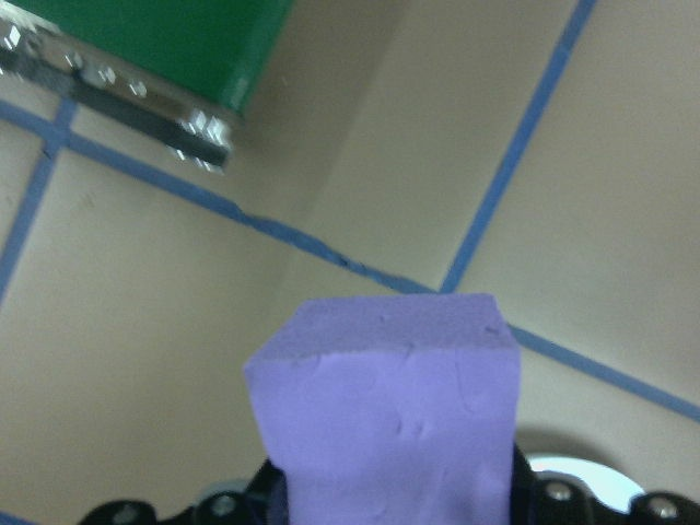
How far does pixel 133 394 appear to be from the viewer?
0.31 m

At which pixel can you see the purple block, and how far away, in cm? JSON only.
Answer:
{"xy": [386, 411], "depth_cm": 11.6}

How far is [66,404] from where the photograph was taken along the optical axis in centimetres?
30.7

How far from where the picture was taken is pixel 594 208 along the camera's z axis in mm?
315

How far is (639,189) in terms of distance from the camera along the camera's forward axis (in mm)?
315

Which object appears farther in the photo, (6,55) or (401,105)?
(401,105)

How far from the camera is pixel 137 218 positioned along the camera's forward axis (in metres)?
0.29

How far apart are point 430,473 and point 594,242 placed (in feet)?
0.81

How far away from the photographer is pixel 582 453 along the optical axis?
1.118 feet

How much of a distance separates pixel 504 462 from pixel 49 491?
317mm

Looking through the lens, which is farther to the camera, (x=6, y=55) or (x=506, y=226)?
(x=506, y=226)

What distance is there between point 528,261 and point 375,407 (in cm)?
22.9

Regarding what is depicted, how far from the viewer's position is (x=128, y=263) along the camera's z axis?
0.30m

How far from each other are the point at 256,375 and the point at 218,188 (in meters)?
0.20

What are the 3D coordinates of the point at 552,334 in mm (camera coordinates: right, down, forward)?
(128, 47, 326)

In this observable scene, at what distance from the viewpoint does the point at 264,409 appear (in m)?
0.12

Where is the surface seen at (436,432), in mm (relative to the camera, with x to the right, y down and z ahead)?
(19, 39, 117)
